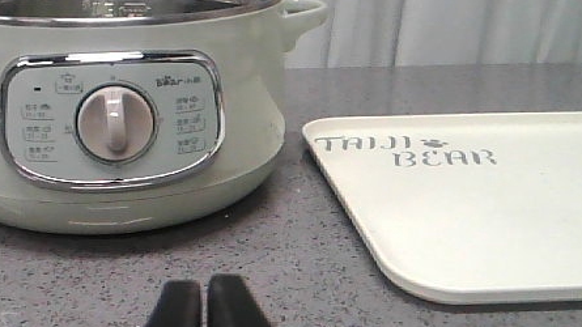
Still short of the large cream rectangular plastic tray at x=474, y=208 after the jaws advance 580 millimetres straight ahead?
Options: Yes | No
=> No
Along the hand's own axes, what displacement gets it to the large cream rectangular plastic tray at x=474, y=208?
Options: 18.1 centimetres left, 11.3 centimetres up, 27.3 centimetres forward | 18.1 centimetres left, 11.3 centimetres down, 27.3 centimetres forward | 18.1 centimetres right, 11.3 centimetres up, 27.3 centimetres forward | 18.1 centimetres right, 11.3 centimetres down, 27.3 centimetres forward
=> 18.1 centimetres right, 11.3 centimetres down, 27.3 centimetres forward
